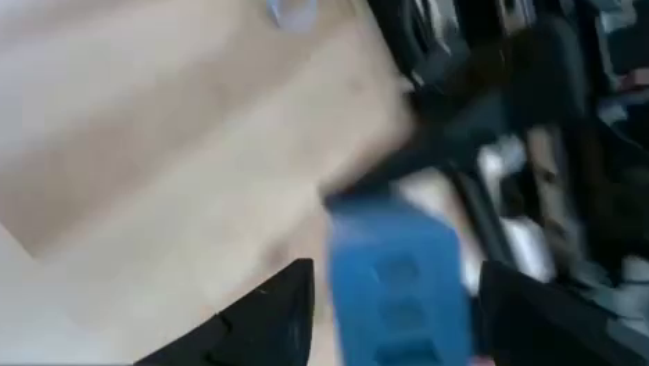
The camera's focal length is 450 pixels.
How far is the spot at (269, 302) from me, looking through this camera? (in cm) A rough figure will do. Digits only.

8

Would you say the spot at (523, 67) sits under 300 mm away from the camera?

yes

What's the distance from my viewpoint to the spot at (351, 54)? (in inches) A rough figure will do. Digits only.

18

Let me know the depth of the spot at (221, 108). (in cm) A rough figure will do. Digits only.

32

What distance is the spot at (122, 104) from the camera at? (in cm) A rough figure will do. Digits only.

27

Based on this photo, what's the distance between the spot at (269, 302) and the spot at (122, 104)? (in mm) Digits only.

223

